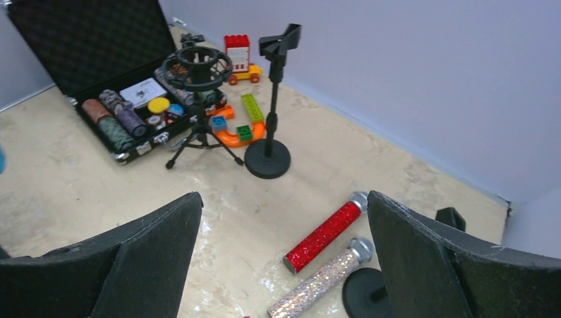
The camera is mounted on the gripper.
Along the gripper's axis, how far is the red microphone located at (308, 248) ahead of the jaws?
About 16.9 cm.
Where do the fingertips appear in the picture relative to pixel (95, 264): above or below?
The fingertips appear above pixel (95, 264) in the picture.
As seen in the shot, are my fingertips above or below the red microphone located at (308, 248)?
The fingertips appear above the red microphone located at (308, 248) in the shot.
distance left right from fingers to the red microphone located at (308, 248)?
Approximately 4.5 cm to the right.
